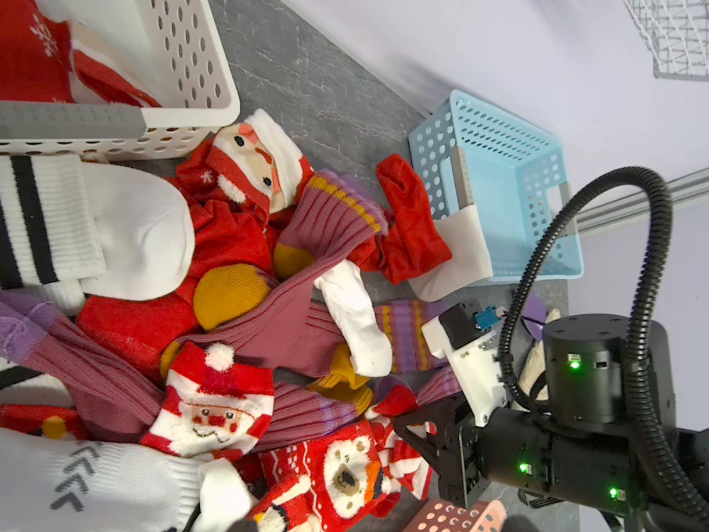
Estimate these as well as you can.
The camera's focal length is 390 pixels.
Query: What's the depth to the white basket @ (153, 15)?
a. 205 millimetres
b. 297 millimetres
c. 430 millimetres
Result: b
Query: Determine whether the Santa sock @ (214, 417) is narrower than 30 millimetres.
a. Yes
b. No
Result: b
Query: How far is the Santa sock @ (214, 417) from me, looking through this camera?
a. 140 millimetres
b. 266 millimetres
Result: b
